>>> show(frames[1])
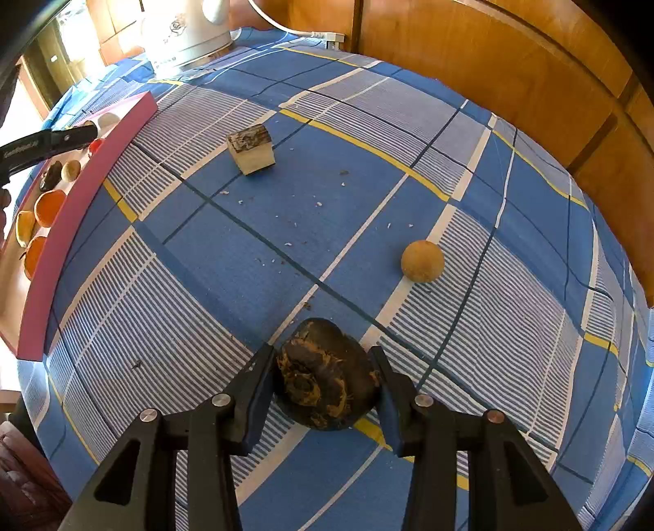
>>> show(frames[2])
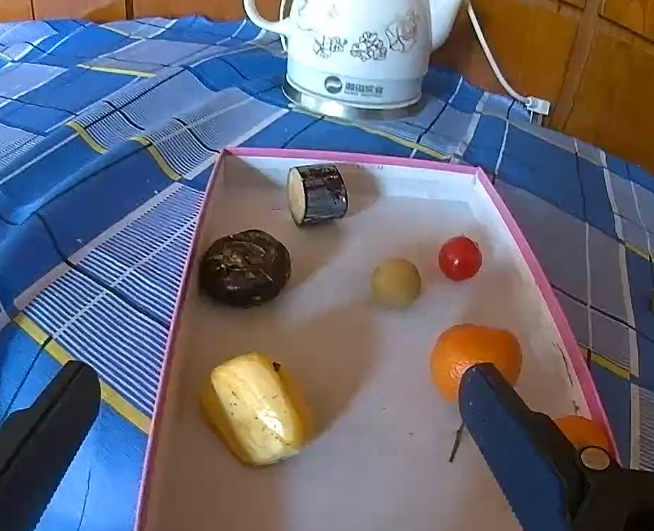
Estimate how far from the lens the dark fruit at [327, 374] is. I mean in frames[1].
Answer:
8cm
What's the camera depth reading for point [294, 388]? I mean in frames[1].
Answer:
9cm
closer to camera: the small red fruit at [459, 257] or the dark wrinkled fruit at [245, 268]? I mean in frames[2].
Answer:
the dark wrinkled fruit
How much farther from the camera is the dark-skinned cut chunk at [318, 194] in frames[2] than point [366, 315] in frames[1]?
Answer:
12cm
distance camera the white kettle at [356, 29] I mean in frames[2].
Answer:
34cm
